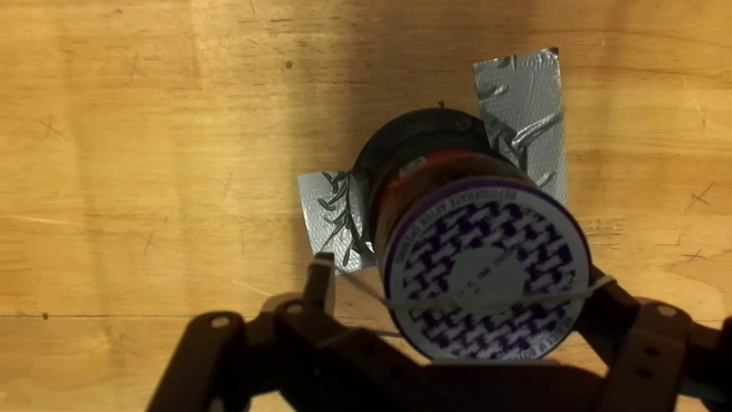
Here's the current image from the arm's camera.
whether the surface at (539, 306) is farther from the viewer than the surface at (83, 265)
(Y/N)

N.

Which would the camera see as farther away: the surface at (162, 361) or the surface at (85, 51)?

It would be the surface at (162, 361).

At what distance from the camera does the surface at (135, 200) appear?

The depth is 269 mm.

How far is it from the surface at (85, 51) over to the surface at (162, 361)?

The distance is about 208 mm.

Q: distance between the surface at (539, 306) and the surface at (83, 265)?

Roughly 284 mm.

Could you estimate how far the surface at (520, 83) is from the camera?

Looks like 245 mm.

Kindly provide the distance between the surface at (520, 83) and the surface at (116, 99).

It comes to 241 mm.

Is distance camera to the surface at (116, 99) smaller than 100 mm? (Y/N)

N.

